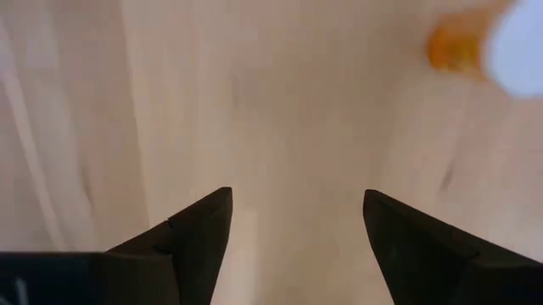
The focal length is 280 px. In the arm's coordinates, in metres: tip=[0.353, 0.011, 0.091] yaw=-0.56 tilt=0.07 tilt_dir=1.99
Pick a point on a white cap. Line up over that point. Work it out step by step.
White cap: pixel (513, 51)
Spot straight below the gripper: (295, 141)
Gap right in the image ≈ 0.089 m
Gap up in the image ≈ 0.058 m
Image right, in the arm's axes = (cos(yaw), sin(yaw)) = (cos(-0.56), sin(-0.56)) = (0.847, -0.531)
Image up, in the arm's axes = (-sin(yaw), cos(yaw)) = (0.531, 0.847)
Move = gap right × image right + gap up × image up = 0.089 × (0.847, -0.531) + 0.058 × (0.531, 0.847) = (0.106, 0.002) m
New position = tip + move = (0.353, 0.011) + (0.106, 0.002) = (0.459, 0.013) m
Length of the move = √(0.106² + 0.002²) = 0.106 m
Lined up already (within 0.02 m)? 0.106 ≥ 0.02, so no
